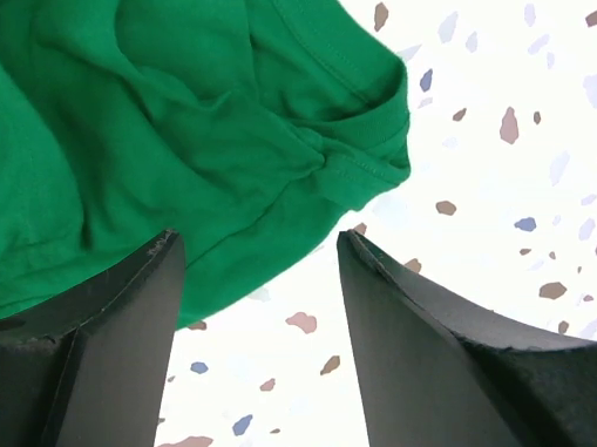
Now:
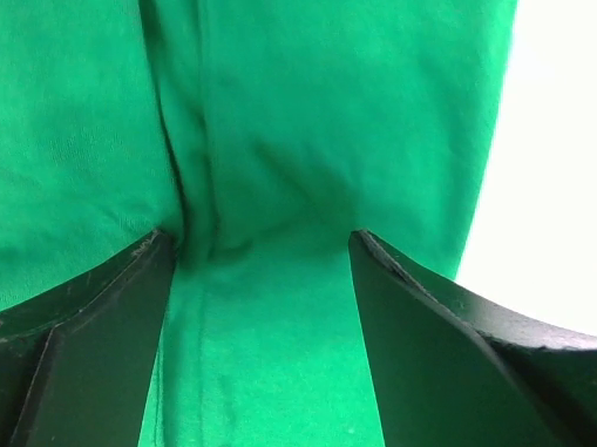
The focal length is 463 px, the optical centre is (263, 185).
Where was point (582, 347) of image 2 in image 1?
on the gripper
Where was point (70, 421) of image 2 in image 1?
on the gripper
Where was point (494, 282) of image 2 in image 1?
[247, 395]
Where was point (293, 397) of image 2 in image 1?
out of view
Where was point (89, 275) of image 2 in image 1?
on the gripper
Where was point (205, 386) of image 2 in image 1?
out of view
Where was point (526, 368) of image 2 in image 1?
on the gripper
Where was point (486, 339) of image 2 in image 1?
on the gripper
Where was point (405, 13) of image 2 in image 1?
hidden
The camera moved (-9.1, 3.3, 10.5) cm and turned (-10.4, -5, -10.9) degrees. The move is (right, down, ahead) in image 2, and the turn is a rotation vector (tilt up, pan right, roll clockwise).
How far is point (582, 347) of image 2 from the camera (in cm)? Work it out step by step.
In image 1: it moves with the camera, so can't triangulate
Depth by eye ≈ 4.3 cm
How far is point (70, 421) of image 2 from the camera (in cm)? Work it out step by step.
In image 1: it moves with the camera, so can't triangulate
Depth by eye ≈ 7.4 cm
